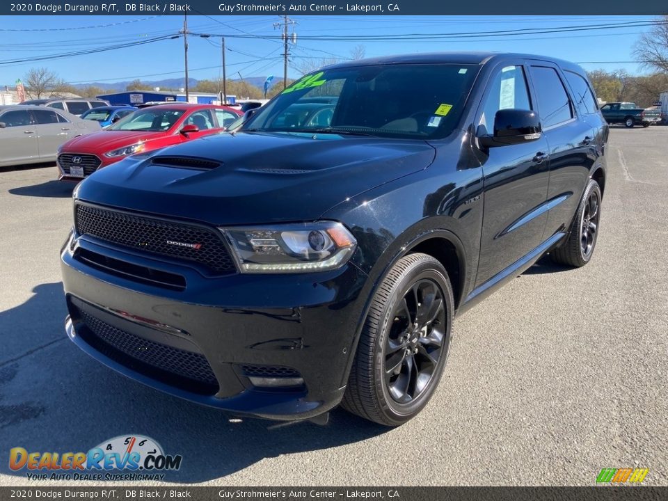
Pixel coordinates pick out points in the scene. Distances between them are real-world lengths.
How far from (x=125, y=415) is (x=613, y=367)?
288 centimetres

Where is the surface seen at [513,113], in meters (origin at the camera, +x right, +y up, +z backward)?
(1.03, 0.78, -2.95)

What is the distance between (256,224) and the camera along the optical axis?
206 centimetres

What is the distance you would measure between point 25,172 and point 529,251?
41.0 feet

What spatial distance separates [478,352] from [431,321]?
88cm

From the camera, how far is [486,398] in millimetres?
2879

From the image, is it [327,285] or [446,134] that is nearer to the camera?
[327,285]

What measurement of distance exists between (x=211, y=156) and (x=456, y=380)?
1.89 metres

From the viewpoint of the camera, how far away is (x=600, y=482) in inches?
88.7

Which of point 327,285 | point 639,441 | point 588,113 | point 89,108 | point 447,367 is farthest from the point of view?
point 89,108

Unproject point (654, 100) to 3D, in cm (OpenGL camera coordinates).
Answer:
(4089, 1914, -6594)

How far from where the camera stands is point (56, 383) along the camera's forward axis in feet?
9.78

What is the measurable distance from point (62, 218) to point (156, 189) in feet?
19.0

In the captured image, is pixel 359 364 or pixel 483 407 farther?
pixel 483 407

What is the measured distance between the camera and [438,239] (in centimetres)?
272

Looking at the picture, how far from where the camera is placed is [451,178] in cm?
269

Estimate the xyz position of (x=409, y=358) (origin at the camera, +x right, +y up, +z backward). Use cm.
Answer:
(38, -54, -261)

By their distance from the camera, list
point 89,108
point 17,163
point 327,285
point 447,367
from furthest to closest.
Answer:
point 89,108 → point 17,163 → point 447,367 → point 327,285

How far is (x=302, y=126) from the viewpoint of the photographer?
353 centimetres

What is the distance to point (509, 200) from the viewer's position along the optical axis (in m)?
3.26

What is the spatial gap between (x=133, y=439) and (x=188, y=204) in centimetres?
122

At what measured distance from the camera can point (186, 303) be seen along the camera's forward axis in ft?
6.75

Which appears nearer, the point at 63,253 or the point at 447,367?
the point at 63,253
